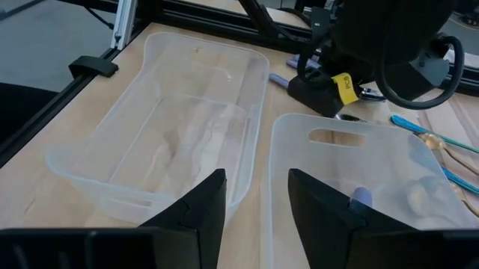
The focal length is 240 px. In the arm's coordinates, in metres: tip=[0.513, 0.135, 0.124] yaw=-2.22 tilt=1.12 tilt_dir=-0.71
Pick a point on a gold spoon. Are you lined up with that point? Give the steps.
Gold spoon: pixel (435, 142)
Going straight down, the gripper lands at: (230, 265)
Error right in the picture ≈ 0.291 m
Error up in the picture ≈ 0.171 m
Picture right, in the arm's axes = (cos(yaw), sin(yaw)) = (cos(-2.22), sin(-2.22)) = (-0.605, -0.797)
Picture up, in the arm's axes = (-sin(yaw), cos(yaw)) = (0.797, -0.605)
Move = error right * picture right + error up * picture up = 0.291 * (-0.605, -0.797) + 0.171 * (0.797, -0.605) = (-0.040, -0.335) m
Target = tip + move = (0.513, 0.135) + (-0.040, -0.335) = (0.473, -0.200) m
Length of the move = sqrt((-0.040)^2 + (-0.335)^2) = 0.337 m
Lined up (within 0.02 m)? 0.337 >= 0.02, so no
